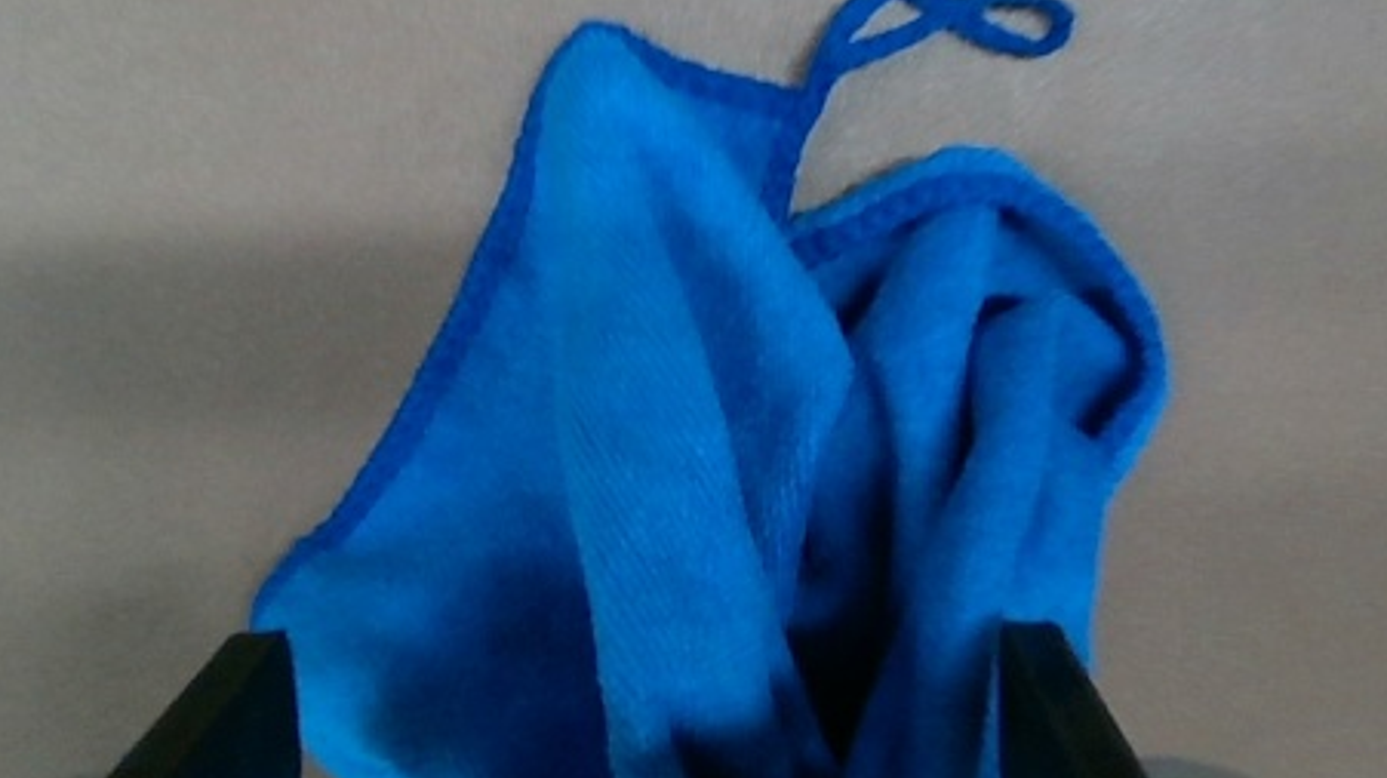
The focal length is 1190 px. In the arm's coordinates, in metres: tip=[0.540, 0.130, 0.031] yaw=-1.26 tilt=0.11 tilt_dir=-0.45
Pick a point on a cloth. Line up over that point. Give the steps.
Cloth: pixel (730, 465)
Going straight down, the gripper lands at: (648, 650)
Error right in the picture ≈ 0.010 m
Error up in the picture ≈ 0.029 m
Picture right, in the arm's axes = (cos(yaw), sin(yaw)) = (cos(-1.26), sin(-1.26)) = (0.306, -0.952)
Picture up, in the arm's axes = (-sin(yaw), cos(yaw)) = (0.952, 0.306)
Move = error right * picture right + error up * picture up = 0.010 * (0.306, -0.952) + 0.029 * (0.952, 0.306) = (0.031, -0.001) m
New position = tip + move = (0.540, 0.130) + (0.031, -0.001) = (0.571, 0.129) m
Distance to move = sqrt(0.031^2 + (-0.001)^2) = 0.031 m
Lined up to begin with (within 0.02 m)? 0.031 >= 0.02, so no
